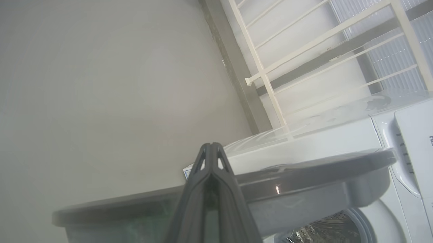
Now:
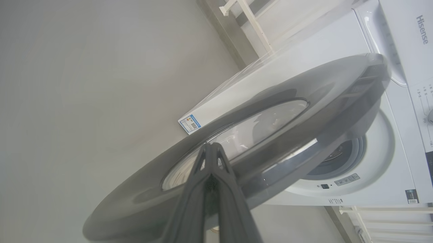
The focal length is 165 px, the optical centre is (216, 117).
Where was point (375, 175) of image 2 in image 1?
out of view
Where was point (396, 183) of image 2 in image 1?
out of view
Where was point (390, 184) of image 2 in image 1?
out of view
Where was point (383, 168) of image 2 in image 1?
out of view
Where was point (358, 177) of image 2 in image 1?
out of view
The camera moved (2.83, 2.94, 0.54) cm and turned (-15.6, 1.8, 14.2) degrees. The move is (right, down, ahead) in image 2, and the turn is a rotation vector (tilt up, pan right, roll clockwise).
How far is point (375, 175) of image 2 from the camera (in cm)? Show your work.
Same point in image 1: out of view, so can't triangulate
Depth by eye ≈ 47.8 cm
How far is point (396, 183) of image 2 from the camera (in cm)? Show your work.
Same point in image 1: out of view, so can't triangulate
Depth by eye ≈ 45.6 cm
